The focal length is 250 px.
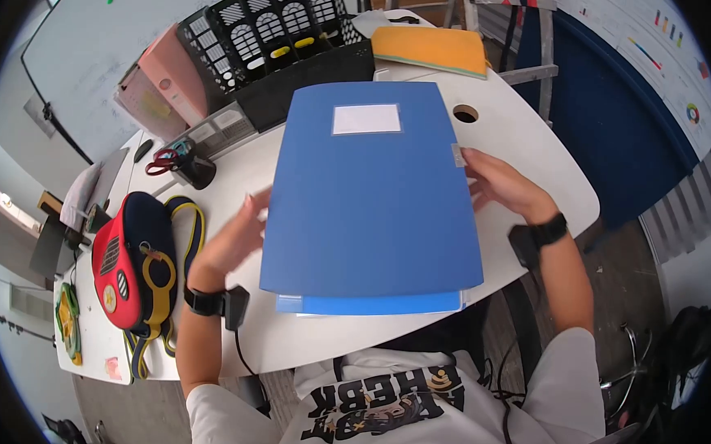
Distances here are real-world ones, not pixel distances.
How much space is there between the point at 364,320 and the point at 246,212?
0.227 meters

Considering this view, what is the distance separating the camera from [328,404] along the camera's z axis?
32.0 cm

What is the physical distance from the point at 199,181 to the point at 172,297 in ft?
0.885

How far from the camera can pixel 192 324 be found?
0.277 m

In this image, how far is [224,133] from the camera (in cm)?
50.9

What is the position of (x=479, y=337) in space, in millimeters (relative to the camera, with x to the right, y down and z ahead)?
(304, 289, 516)

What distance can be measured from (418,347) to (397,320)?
144 mm

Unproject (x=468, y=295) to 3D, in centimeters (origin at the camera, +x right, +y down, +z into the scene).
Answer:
(14.4, 9.5, 28.7)

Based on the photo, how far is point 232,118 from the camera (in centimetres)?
46.5

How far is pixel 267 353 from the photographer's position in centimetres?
35.4

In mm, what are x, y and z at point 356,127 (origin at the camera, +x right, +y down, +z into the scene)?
(1, -121, 306)

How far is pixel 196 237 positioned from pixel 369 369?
16.86 inches

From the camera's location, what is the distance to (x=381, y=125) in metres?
0.306

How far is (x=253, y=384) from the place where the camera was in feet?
1.264

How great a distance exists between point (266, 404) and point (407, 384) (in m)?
0.262

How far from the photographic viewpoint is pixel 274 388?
0.967m

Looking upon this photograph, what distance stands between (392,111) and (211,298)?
1.182ft

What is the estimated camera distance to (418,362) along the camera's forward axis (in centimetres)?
34.5
